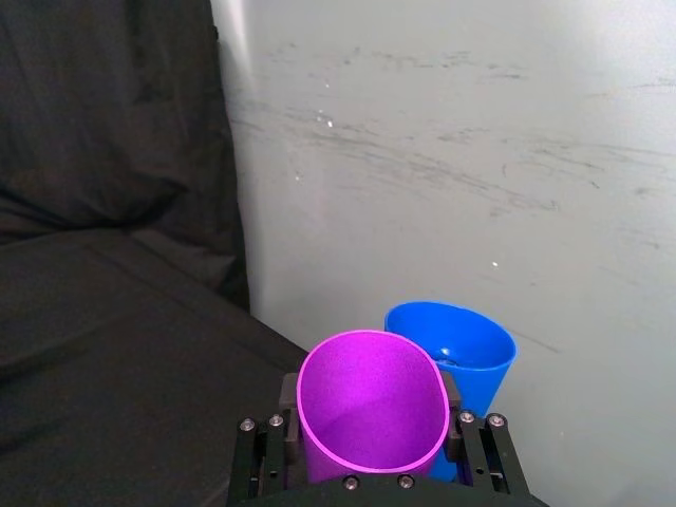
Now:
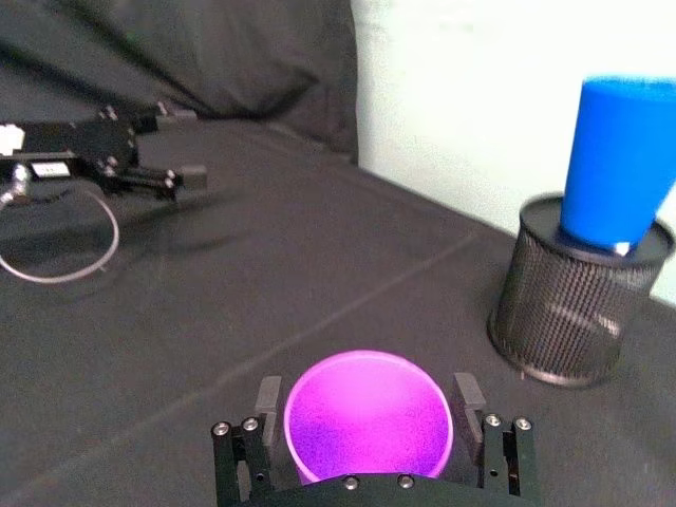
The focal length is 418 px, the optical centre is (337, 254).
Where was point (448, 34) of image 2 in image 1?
[319, 144]
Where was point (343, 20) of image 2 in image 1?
[214, 127]
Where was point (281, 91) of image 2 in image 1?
[147, 200]
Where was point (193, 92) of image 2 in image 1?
[41, 206]
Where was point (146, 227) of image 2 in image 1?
out of view
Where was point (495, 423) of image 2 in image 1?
on the gripper
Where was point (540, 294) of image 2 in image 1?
out of view
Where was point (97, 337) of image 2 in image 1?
out of view
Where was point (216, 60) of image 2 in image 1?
[66, 174]
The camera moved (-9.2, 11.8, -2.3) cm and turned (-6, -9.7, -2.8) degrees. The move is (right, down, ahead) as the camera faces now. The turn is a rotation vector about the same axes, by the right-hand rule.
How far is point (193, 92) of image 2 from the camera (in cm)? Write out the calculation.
In image 1: (41, 206)
Lens distortion: small
Without the rotation = (41, 206) rotated by (6, 9.7, 2.8) degrees = (136, 156)
Parallax in y = 156 - 92 = 64 px
Pixels from centre = 156 - 254 = -98 px
Depth = (focal length · move down - pixels from centre · move ahead) / parallax = (418 · 11.8 - (-98) · (-2.3)) / 64 = (4932.4 - 225.4) / 64 = 4707 / 64 = 73.5 cm
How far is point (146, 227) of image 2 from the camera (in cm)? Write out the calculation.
In image 1: out of view, so can't triangulate
Depth ≈ 44.6 cm
